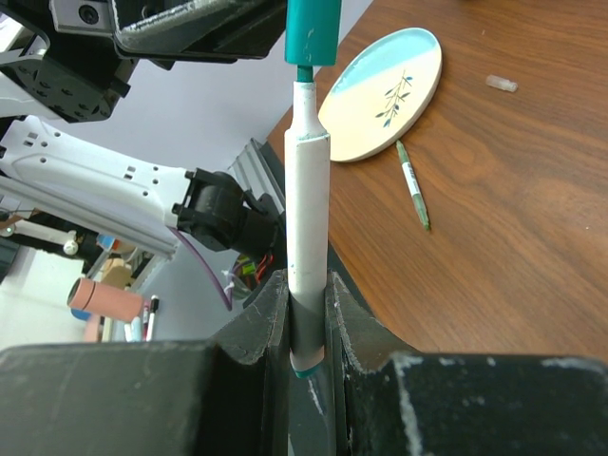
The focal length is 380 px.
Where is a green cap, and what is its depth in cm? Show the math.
Position in the image: (313, 31)
Endpoints: (286, 32), (338, 35)
Size in pixels = sqrt((338 - 286)^2 + (35 - 32)^2) = 52 px
Real size ≈ 1.2 cm
Depth = focal length * real size / size in pixels = 380 * 1.2 / 52 = 8.8 cm
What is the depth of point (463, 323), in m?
0.306
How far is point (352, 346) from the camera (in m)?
0.079
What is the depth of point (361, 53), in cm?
56.1
